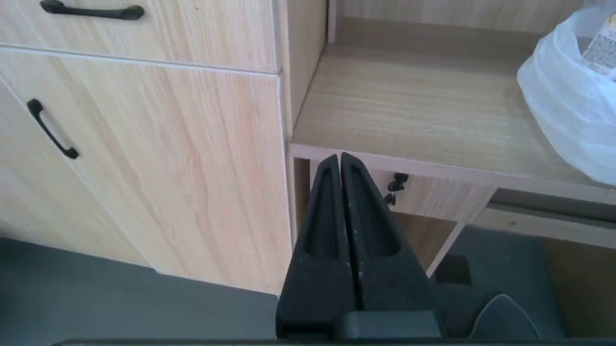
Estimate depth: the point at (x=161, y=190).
23.7 inches
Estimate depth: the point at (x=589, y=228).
19.7 inches
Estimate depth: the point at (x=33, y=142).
22.1 inches
